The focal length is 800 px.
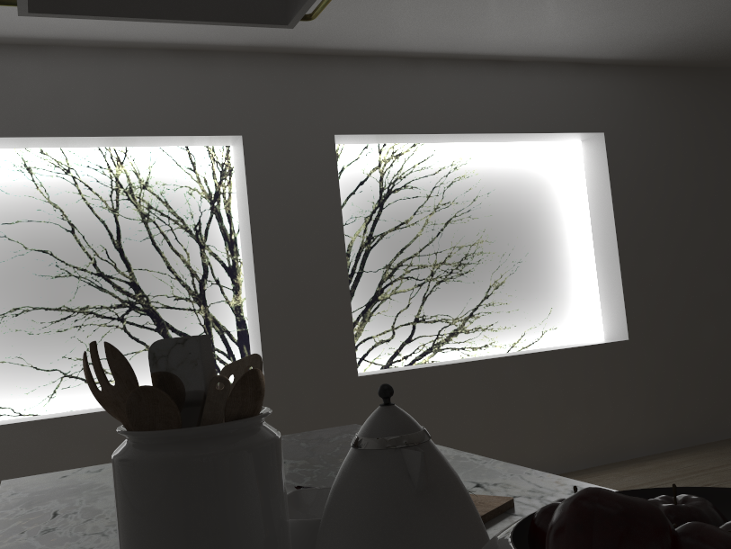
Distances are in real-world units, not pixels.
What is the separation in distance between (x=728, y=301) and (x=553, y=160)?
1.43m

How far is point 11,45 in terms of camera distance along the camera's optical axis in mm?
3585

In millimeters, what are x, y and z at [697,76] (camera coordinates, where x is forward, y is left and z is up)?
(5158, -2157, 1289)

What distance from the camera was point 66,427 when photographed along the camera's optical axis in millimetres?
3553

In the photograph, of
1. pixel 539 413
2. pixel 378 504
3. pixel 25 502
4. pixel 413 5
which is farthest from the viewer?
pixel 539 413

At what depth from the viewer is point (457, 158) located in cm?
489

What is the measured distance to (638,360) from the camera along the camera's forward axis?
4791 mm

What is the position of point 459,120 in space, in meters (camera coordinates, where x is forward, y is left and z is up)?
(4.45, -0.52, 0.86)

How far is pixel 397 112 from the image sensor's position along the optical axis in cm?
430

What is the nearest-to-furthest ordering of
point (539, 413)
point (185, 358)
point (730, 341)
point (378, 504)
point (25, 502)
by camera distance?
1. point (378, 504)
2. point (185, 358)
3. point (25, 502)
4. point (539, 413)
5. point (730, 341)

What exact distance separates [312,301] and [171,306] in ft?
2.49

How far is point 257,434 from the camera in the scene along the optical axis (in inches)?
31.6

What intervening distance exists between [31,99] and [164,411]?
324 cm

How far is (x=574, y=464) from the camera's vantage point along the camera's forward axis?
15.0 feet

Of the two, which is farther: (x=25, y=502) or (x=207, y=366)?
(x=25, y=502)

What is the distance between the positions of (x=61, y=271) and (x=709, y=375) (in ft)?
12.7

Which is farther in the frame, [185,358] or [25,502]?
[25,502]

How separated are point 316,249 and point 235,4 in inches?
113

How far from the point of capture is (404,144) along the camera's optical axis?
4.76 m

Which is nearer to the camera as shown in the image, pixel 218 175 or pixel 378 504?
pixel 378 504

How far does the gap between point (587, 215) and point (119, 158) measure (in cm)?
296

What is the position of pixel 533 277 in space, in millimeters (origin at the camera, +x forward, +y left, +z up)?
(5037, -1062, -20)

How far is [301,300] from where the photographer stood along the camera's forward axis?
4.01 metres
